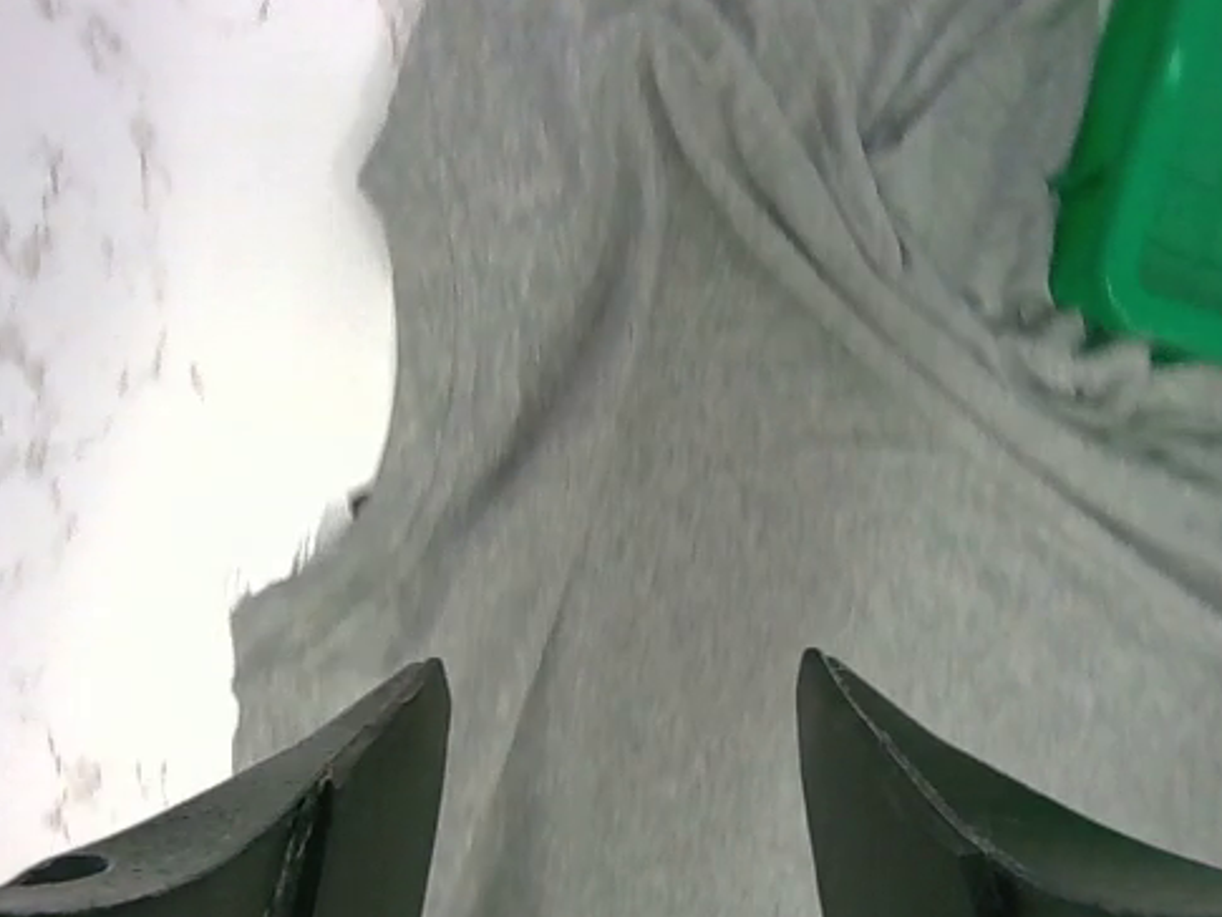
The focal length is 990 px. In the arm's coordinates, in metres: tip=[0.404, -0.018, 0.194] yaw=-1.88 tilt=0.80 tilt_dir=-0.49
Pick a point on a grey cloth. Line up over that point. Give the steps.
Grey cloth: at (747, 391)
Spot straight below the gripper: (522, 565)
Gap right in the image ≈ 0.076 m
Gap up in the image ≈ 0.058 m
Image right, in the arm's axes = (cos(yaw), sin(yaw)) = (cos(-1.88), sin(-1.88)) = (-0.304, -0.953)
Image up, in the arm's axes = (-sin(yaw), cos(yaw)) = (0.953, -0.304)
Move = gap right · image right + gap up · image up = 0.076 · (-0.304, -0.953) + 0.058 · (0.953, -0.304) = (0.032, -0.090) m
New position = tip + move = (0.404, -0.018) + (0.032, -0.090) = (0.436, -0.108) m
Distance to move = √(0.032² + (-0.090)²) = 0.096 m
Lined up already (within 0.02 m)? 0.096 ≥ 0.02, so no
